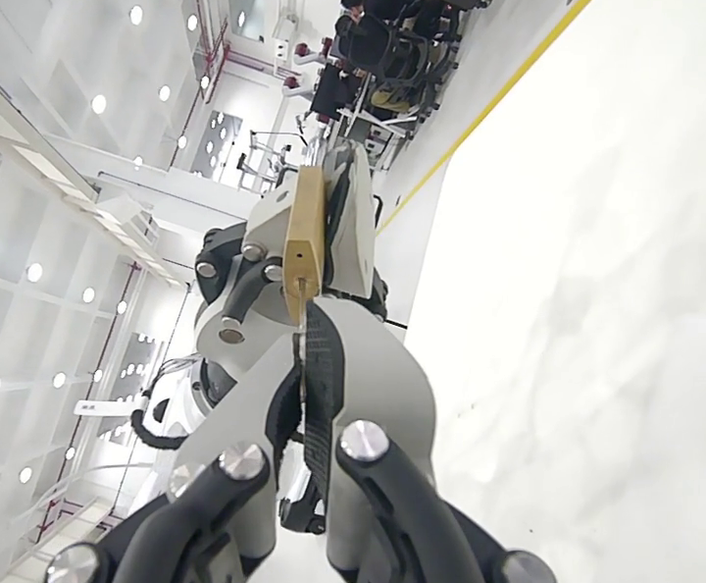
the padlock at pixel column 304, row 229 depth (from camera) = 14.1cm
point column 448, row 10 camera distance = 451.8cm
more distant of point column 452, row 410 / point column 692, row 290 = Point column 452, row 410
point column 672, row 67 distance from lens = 29.4cm
